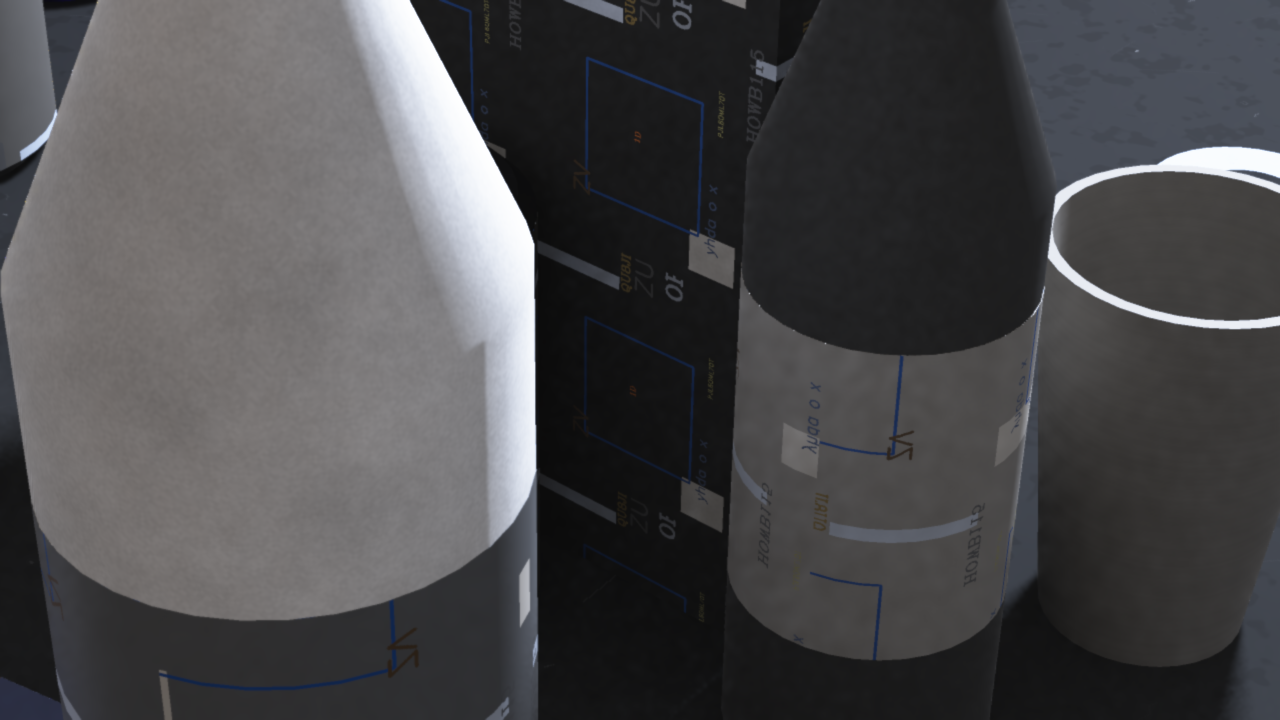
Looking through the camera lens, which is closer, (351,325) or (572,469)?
(351,325)

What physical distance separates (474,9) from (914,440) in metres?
0.143

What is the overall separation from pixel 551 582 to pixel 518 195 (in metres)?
0.110

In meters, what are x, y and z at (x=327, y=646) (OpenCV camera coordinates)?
(-0.044, 0.040, 0.347)

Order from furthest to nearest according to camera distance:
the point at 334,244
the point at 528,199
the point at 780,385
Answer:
the point at 528,199, the point at 780,385, the point at 334,244

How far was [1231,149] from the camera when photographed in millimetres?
737

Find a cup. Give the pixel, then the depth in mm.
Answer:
(1158, 409), 521 mm

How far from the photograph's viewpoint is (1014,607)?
0.585 metres

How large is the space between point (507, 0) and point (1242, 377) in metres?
0.175

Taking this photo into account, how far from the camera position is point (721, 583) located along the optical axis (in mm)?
567

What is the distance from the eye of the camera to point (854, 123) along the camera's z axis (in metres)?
0.450

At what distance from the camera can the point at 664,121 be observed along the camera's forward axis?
1.691ft

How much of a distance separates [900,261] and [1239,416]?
0.107 meters

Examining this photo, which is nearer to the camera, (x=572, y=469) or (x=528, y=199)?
(x=528, y=199)

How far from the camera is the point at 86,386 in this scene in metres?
0.329

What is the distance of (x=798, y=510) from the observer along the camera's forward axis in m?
0.493

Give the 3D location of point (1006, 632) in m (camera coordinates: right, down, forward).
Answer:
(0.086, 0.064, 0.577)

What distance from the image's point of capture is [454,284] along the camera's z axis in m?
0.334
